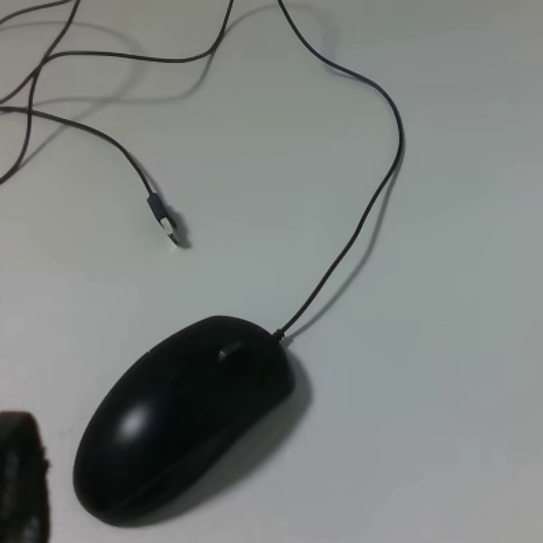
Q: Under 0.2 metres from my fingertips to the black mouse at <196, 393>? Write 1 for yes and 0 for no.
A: 0
